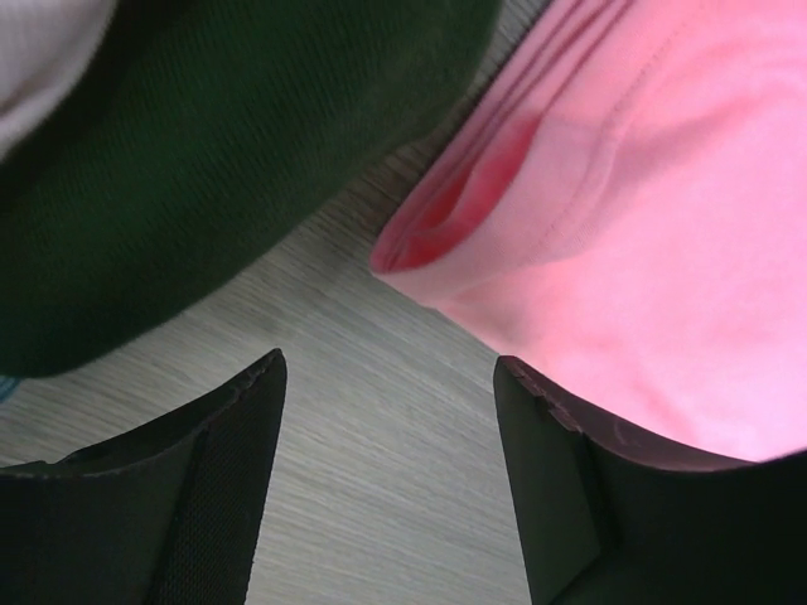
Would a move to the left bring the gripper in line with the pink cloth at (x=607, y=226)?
No.
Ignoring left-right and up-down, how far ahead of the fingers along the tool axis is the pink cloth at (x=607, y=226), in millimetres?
Close to 41 mm.
